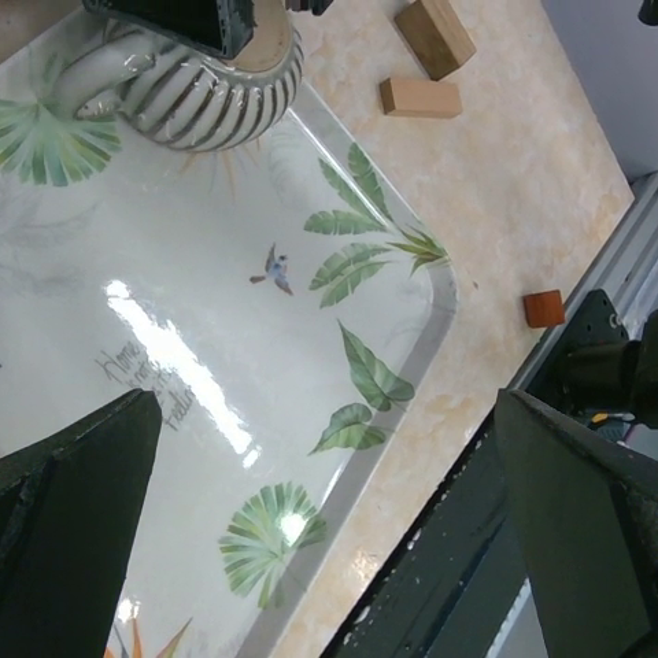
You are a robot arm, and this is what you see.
In terms of horizontal position, does the mug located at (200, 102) sit left of the gripper? Reply YES or NO.
YES

Relative to the photo, should the leaf-printed tray located at (228, 280) be pushed down or up so it arrives at the mug?
Up

On which side of the leaf-printed tray located at (228, 280) does the gripper appear in the picture, right or left?
Right

